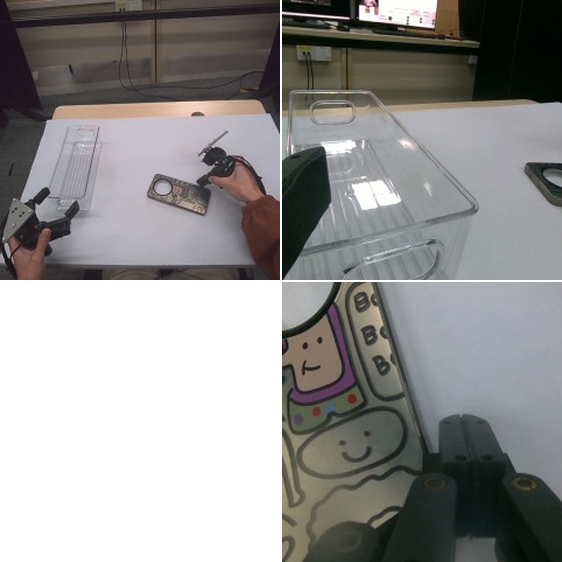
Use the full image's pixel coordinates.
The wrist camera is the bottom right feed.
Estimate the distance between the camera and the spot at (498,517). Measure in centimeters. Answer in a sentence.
In this image, the depth of the spot at (498,517) is roughly 7.7 cm.
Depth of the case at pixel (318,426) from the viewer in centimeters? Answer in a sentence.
From the lens, the case at pixel (318,426) is about 10.9 cm away.
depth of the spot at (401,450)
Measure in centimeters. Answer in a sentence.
From the viewpoint of this photo, the spot at (401,450) is 10.0 cm away.
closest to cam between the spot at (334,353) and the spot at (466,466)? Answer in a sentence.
Checking the spot at (334,353) against the spot at (466,466), the one with less depth is the spot at (466,466).
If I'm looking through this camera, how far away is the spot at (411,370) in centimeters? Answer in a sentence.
Seen from the camera, the spot at (411,370) lies at a depth of 10.6 cm.
